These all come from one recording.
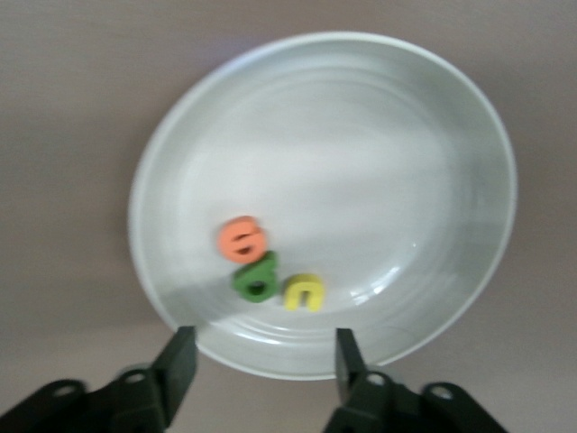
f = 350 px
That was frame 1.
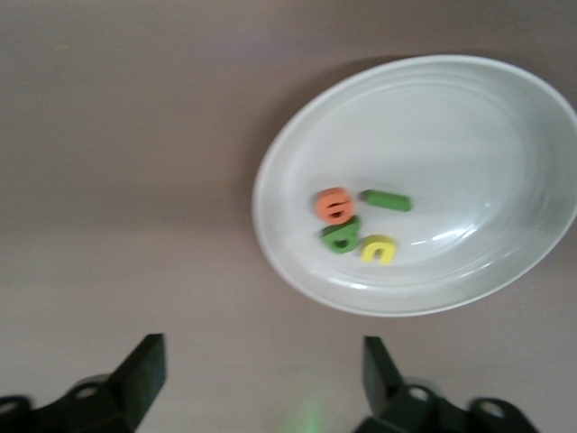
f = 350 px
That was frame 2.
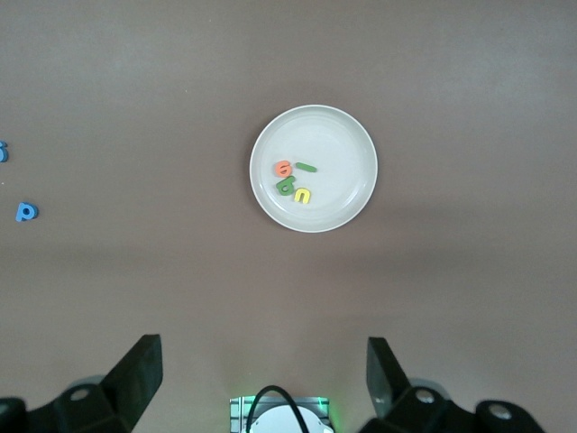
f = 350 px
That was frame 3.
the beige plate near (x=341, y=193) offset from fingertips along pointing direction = 42 cm
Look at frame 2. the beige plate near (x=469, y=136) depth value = 21 cm
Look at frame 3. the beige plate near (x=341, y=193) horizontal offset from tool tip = 10 cm to the right
